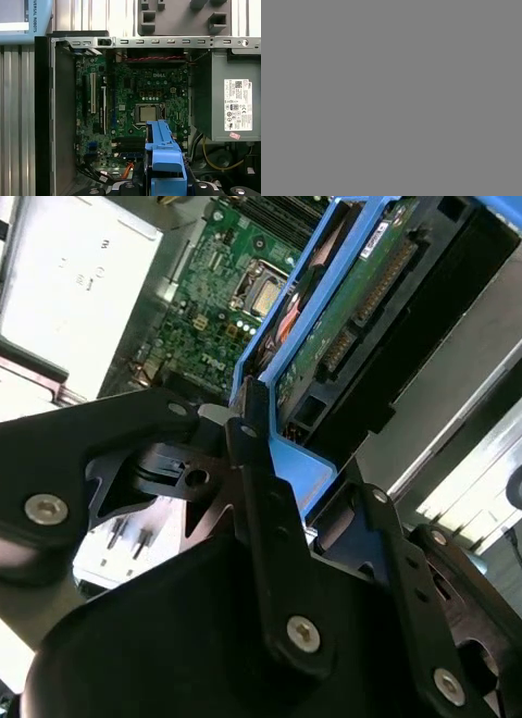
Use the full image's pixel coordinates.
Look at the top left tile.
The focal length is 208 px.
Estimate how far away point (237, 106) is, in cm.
31.1
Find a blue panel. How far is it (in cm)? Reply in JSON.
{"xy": [39, 9], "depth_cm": 42.0}
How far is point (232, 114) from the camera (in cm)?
31.1
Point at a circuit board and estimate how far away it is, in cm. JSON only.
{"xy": [129, 88], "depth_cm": 45.0}
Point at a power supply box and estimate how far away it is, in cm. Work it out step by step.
Position in the image: (212, 92)
Endpoints: (229, 49), (229, 141)
Size in pixels = 141 - 49 = 92 px
True size ≈ 13.6 cm
Distance from the camera = focal length × true size / size in pixels = 208 × 13.6 / 92 = 30.7 cm
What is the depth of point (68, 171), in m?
0.404
